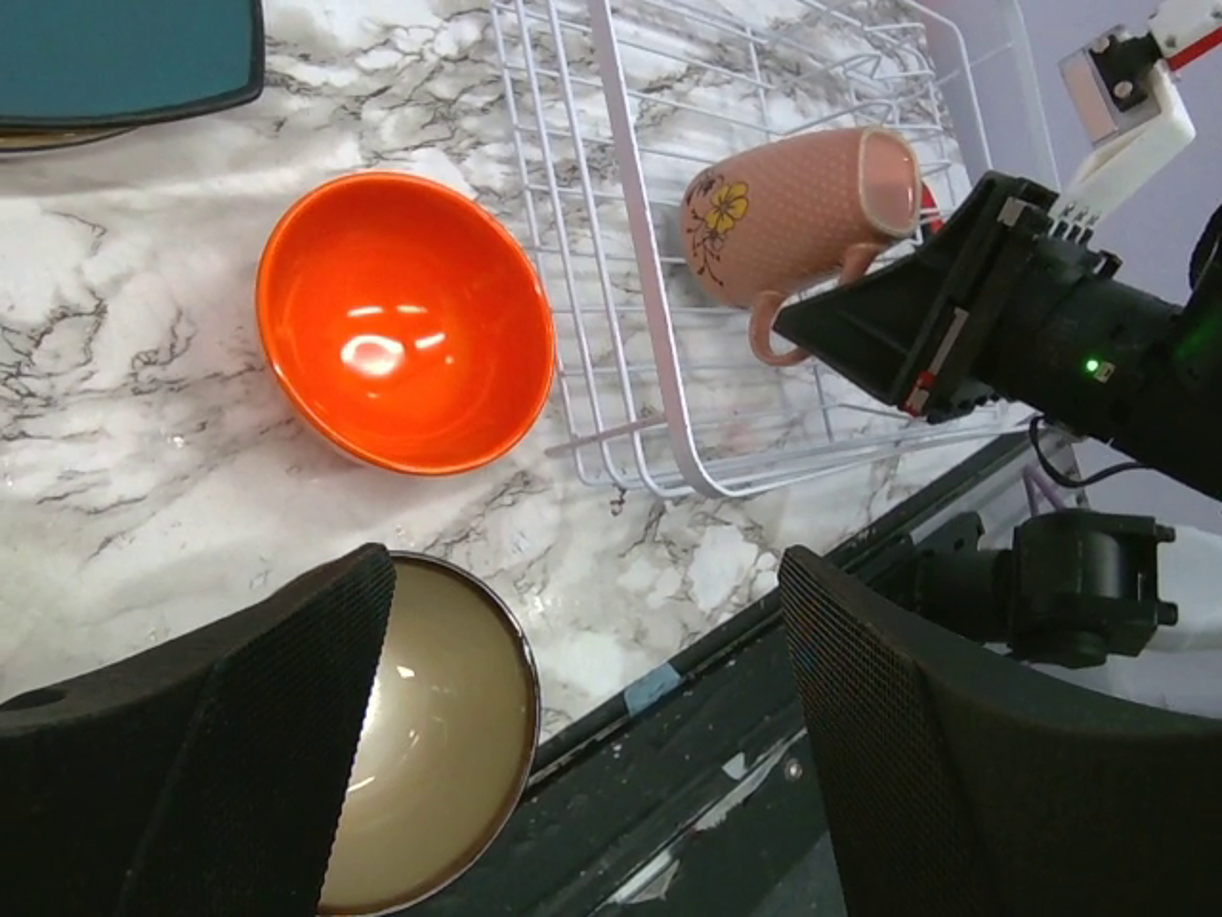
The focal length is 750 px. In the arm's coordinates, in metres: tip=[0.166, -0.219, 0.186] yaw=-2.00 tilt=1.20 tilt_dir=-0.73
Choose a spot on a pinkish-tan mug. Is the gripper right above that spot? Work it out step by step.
Pinkish-tan mug: pixel (804, 209)
Where the gripper would land: (327, 598)
Error right in the image ~ 0.163 m
Error up in the image ~ 0.172 m
Image right, in the arm's axes = (cos(yaw), sin(yaw)) = (cos(-2.00), sin(-2.00)) = (-0.416, -0.909)
Image up, in the arm's axes = (-sin(yaw), cos(yaw)) = (0.909, -0.416)
Move = error right * image right + error up * image up = 0.163 * (-0.416, -0.909) + 0.172 * (0.909, -0.416) = (0.089, -0.220) m
Goal = tip + move = (0.166, -0.219) + (0.089, -0.220) = (0.255, -0.439) m
Length of the move = sqrt(0.089**2 + (-0.220)**2) = 0.237 m
Lined up (within 0.02 m)? 0.237 >= 0.02, so no
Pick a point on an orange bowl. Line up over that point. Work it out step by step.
Orange bowl: pixel (405, 316)
Where the gripper would land: (327, 598)
Error right in the image ~ 0.014 m
Error up in the image ~ 0.110 m
Image right, in the arm's axes = (cos(yaw), sin(yaw)) = (cos(-2.00), sin(-2.00)) = (-0.416, -0.909)
Image up, in the arm's axes = (-sin(yaw), cos(yaw)) = (0.909, -0.416)
Move = error right * image right + error up * image up = 0.014 * (-0.416, -0.909) + 0.110 * (0.909, -0.416) = (0.094, -0.058) m
Goal = tip + move = (0.166, -0.219) + (0.094, -0.058) = (0.260, -0.277) m
Length of the move = sqrt(0.094**2 + (-0.058)**2) = 0.110 m
Lined up to begin with (within 0.02 m)? 0.110 >= 0.02, so no
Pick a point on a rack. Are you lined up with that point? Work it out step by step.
Rack: pixel (663, 386)
Where the gripper would land: (327, 598)
Error right in the image ~ 0.078 m
Error up in the image ~ 0.070 m
Image right, in the arm's axes = (cos(yaw), sin(yaw)) = (cos(-2.00), sin(-2.00)) = (-0.416, -0.909)
Image up, in the arm's axes = (-sin(yaw), cos(yaw)) = (0.909, -0.416)
Move = error right * image right + error up * image up = 0.078 * (-0.416, -0.909) + 0.070 * (0.909, -0.416) = (0.031, -0.100) m
Goal = tip + move = (0.166, -0.219) + (0.031, -0.100) = (0.197, -0.319) m
Length of the move = sqrt(0.031**2 + (-0.100)**2) = 0.105 m
Lined up (within 0.02 m)? 0.105 >= 0.02, so no
